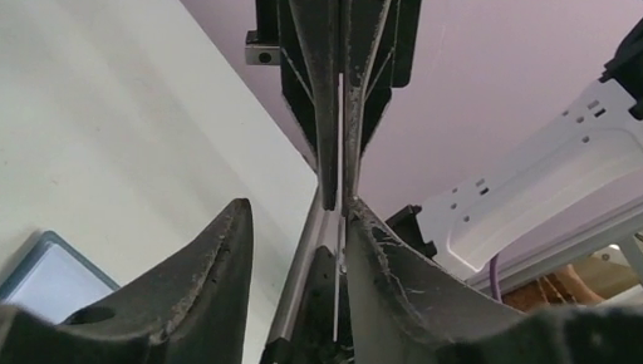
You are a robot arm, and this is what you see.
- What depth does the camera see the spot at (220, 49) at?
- Close to 29.6 in.
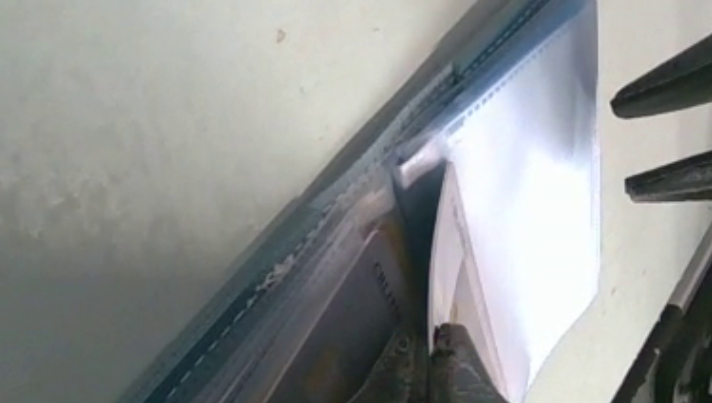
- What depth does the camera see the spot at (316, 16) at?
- Close to 5.0 in.
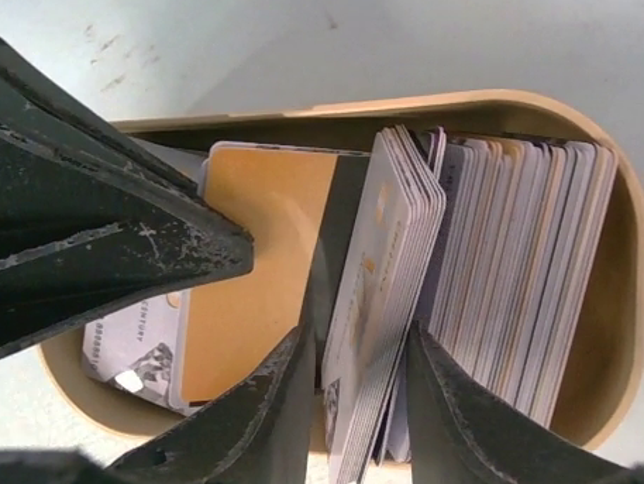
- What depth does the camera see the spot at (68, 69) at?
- Close to 9.6 in.
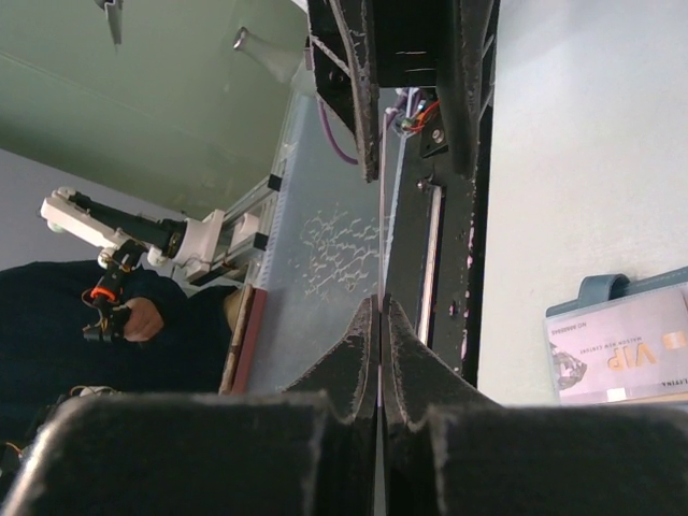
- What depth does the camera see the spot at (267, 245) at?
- Close to 33.9 in.
